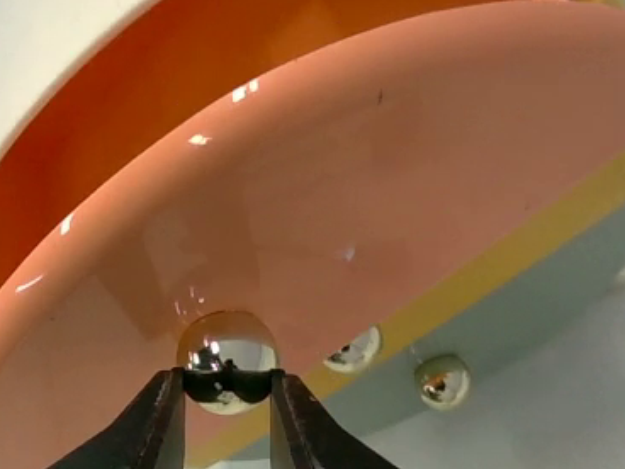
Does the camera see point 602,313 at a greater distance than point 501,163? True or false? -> true
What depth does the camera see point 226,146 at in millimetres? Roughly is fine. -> 122 mm
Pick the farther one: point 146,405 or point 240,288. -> point 240,288
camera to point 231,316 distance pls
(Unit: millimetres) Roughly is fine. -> 154 mm
